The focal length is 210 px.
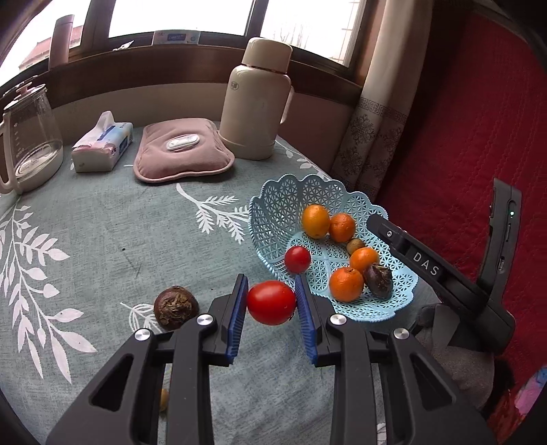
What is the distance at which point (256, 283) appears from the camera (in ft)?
0.707

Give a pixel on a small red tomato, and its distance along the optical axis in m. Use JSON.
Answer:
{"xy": [297, 258], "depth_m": 0.220}

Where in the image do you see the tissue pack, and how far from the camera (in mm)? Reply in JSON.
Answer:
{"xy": [103, 145], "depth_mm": 254}

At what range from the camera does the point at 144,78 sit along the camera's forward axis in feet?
1.200

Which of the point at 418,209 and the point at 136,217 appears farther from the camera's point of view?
the point at 418,209

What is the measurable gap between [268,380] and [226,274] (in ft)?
0.378

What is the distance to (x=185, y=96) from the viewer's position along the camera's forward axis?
46.6 centimetres

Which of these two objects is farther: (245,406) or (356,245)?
(356,245)

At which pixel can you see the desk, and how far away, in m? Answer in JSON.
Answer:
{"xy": [103, 240], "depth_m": 0.195}

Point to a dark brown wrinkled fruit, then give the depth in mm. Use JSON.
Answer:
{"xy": [175, 307], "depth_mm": 153}

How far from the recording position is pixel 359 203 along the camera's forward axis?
0.990ft

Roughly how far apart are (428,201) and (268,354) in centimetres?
102.1

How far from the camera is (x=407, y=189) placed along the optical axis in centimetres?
88.8

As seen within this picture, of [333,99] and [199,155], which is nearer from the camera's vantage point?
[199,155]

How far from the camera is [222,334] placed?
7.3 cm

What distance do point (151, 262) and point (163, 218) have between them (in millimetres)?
68

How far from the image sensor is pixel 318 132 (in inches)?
32.37

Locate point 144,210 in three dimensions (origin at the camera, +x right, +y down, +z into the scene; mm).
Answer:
(-169, -21, 243)

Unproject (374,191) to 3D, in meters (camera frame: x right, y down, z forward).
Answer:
(0.515, -0.173, 0.958)

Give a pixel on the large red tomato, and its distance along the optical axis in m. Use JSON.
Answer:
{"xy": [271, 302], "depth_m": 0.104}

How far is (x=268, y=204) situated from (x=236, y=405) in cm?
21.8

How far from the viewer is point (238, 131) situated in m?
0.373
